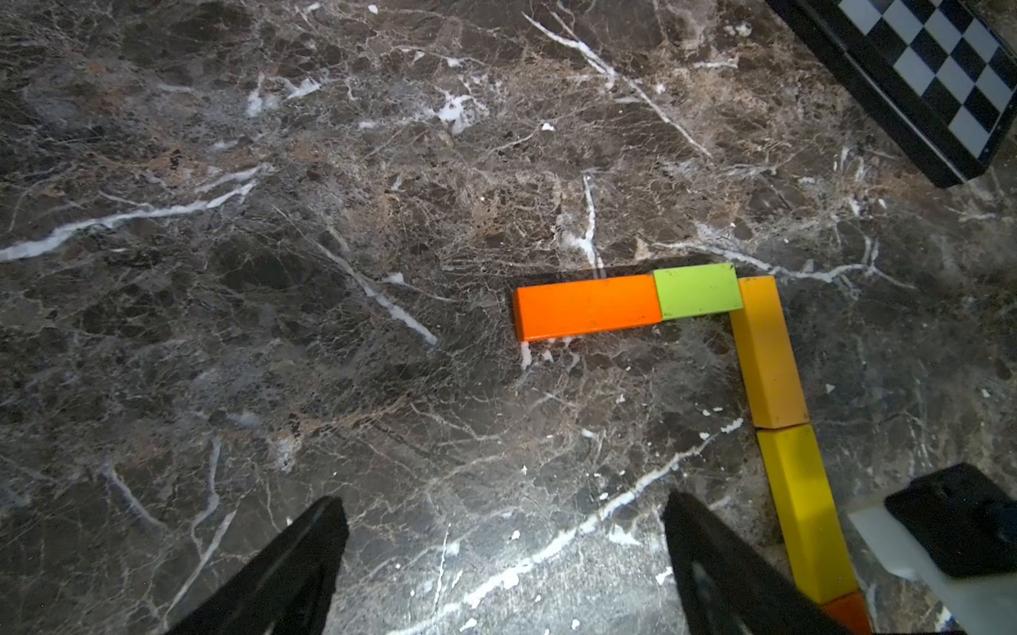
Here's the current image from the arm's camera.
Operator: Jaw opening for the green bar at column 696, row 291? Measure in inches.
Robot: about 1.2 in
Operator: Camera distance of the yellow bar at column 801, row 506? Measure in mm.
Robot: about 213 mm
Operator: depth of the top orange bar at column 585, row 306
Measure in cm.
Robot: about 21.0 cm
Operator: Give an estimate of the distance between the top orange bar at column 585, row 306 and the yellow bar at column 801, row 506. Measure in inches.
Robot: about 6.8 in
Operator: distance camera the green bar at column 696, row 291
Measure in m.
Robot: about 0.226 m
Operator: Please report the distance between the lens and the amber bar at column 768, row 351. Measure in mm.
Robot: about 228 mm
